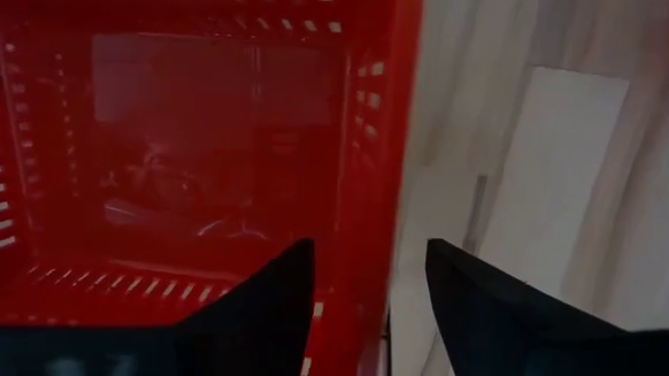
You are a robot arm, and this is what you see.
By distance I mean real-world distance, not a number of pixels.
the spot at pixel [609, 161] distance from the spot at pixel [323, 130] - 5 in
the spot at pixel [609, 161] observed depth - 7 in
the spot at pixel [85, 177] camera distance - 7 in
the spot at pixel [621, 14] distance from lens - 6 in
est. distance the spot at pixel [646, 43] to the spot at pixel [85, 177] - 11 in
